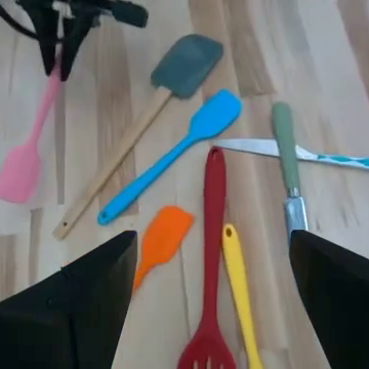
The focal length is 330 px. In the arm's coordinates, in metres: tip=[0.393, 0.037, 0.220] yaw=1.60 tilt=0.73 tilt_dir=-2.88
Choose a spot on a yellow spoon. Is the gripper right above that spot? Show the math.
Yellow spoon: at (244, 292)
Going straight down, the gripper lands at: (242, 284)
Error right in the image ≈ 0.001 m
Error up in the image ≈ -0.007 m
Image right, in the arm's axes = (cos(yaw), sin(yaw)) = (cos(1.60), sin(1.60)) = (-0.029, 1.000)
Image up, in the arm's axes = (-sin(yaw), cos(yaw)) = (-1.000, -0.029)
Move = error right · image right + error up · image up = 0.001 · (-0.029, 1.000) + (-0.007) · (-1.000, -0.029) = (0.007, 0.001) m
New position = tip + move = (0.393, 0.037) + (0.007, 0.001) = (0.400, 0.038) m
Length of the move = √(0.007² + 0.001²) = 0.007 m
Lined up (within 0.02 m)? 0.007 < 0.02, so yes
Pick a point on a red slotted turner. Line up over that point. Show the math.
Red slotted turner: at (206, 257)
Going straight down, the gripper lands at: (242, 284)
Error right in the image ≈ -0.033 m
Error up in the image ≈ 0.025 m
Image right, in the arm's axes = (cos(yaw), sin(yaw)) = (cos(1.60), sin(1.60)) = (-0.029, 1.000)
Image up, in the arm's axes = (-sin(yaw), cos(yaw)) = (-1.000, -0.029)
Move = error right · image right + error up · image up = -0.033 · (-0.029, 1.000) + 0.025 · (-1.000, -0.029) = (-0.024, -0.034) m
New position = tip + move = (0.393, 0.037) + (-0.024, -0.034) = (0.369, 0.003) m
Length of the move = √((-0.024)² + (-0.034)²) = 0.042 m
Lined up before moving (within 0.02 m)? 0.042 ≥ 0.02, so no
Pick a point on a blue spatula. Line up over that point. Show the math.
Blue spatula: at (168, 154)
Going straight down, the gripper lands at: (242, 284)
Error right in the image ≈ -0.074 m
Error up in the image ≈ 0.141 m
Image right, in the arm's axes = (cos(yaw), sin(yaw)) = (cos(1.60), sin(1.60)) = (-0.029, 1.000)
Image up, in the arm's axes = (-sin(yaw), cos(yaw)) = (-1.000, -0.029)
Move = error right · image right + error up · image up = -0.074 · (-0.029, 1.000) + 0.141 · (-1.000, -0.029) = (-0.139, -0.078) m
New position = tip + move = (0.393, 0.037) + (-0.139, -0.078) = (0.254, -0.041) m
Length of the move = √((-0.139)² + (-0.078)²) = 0.159 m
Lined up before moving (within 0.02 m)? 0.159 ≥ 0.02, so no
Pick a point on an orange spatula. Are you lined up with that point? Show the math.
Orange spatula: at (158, 241)
Going straight down, the gripper lands at: (242, 284)
Error right in the image ≈ -0.085 m
Error up in the image ≈ 0.044 m
Image right, in the arm's axes = (cos(yaw), sin(yaw)) = (cos(1.60), sin(1.60)) = (-0.029, 1.000)
Image up, in the arm's axes = (-sin(yaw), cos(yaw)) = (-1.000, -0.029)
Move = error right · image right + error up · image up = -0.085 · (-0.029, 1.000) + 0.044 · (-1.000, -0.029) = (-0.042, -0.086) m
New position = tip + move = (0.393, 0.037) + (-0.042, -0.086) = (0.351, -0.049) m
Length of the move = √((-0.042)² + (-0.086)²) = 0.096 m
Lined up (within 0.02 m)? 0.096 ≥ 0.02, so no
